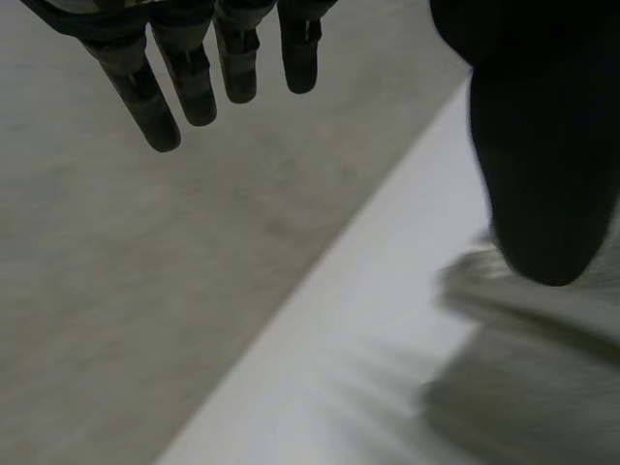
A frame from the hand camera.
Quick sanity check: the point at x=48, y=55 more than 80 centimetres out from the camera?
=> No
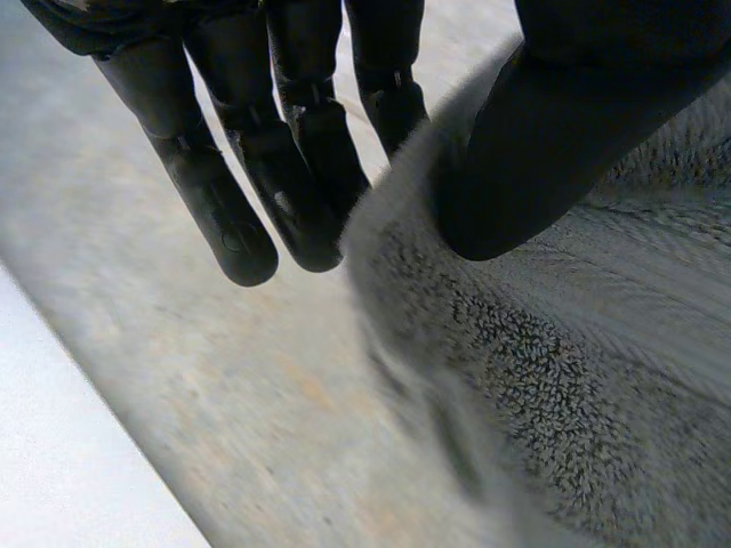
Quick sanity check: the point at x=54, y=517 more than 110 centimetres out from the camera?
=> No
